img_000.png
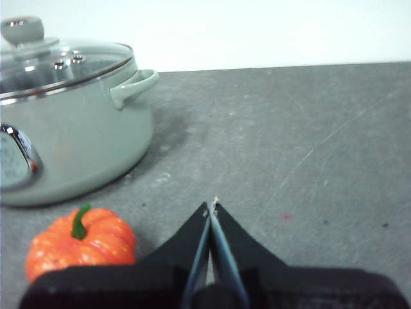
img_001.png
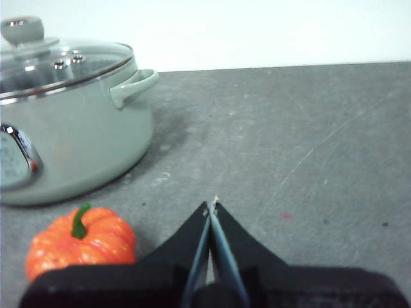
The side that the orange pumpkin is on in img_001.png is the left.
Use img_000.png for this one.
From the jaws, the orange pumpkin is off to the left as seen in the photo.
